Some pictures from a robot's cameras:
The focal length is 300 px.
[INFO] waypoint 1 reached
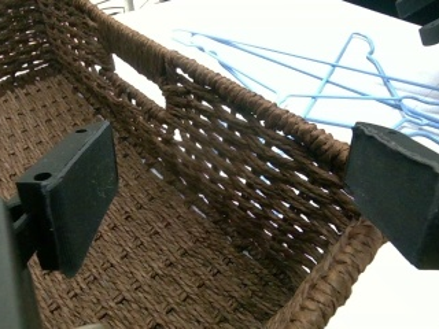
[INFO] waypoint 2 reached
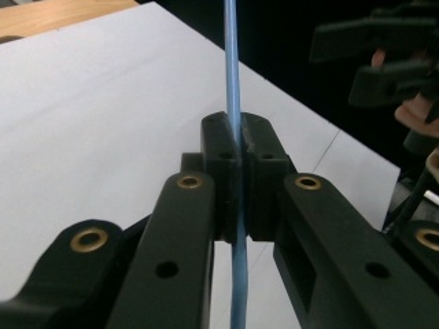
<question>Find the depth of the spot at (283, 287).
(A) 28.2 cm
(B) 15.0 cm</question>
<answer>A</answer>
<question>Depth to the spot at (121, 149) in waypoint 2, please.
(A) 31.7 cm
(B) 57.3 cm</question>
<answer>A</answer>
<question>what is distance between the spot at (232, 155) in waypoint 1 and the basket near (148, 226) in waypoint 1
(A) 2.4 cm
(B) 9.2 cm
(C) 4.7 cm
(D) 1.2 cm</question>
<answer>B</answer>
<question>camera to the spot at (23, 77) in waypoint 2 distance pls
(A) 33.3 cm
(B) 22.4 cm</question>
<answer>A</answer>
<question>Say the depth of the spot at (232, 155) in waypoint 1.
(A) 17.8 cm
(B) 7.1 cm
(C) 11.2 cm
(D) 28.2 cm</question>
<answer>A</answer>
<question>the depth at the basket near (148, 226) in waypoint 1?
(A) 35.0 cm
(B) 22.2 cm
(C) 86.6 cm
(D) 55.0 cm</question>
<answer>B</answer>
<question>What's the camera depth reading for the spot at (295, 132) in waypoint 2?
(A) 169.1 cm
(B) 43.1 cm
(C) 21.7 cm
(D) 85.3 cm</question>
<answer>B</answer>
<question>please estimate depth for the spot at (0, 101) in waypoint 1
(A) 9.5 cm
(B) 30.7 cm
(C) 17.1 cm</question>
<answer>B</answer>
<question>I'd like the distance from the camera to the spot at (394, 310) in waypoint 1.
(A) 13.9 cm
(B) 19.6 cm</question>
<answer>B</answer>
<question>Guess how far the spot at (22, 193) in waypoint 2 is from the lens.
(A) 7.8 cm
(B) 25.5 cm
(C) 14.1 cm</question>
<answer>B</answer>
